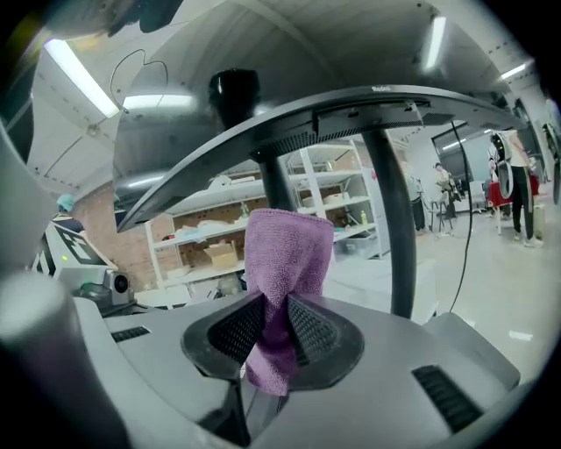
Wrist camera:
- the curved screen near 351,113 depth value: 10.0 cm
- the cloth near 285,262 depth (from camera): 10.2 cm
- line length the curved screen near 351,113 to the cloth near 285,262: 15.8 cm
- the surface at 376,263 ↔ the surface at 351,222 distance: 142.4 cm
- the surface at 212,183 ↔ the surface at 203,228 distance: 51.7 cm
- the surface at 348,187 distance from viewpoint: 225.7 cm
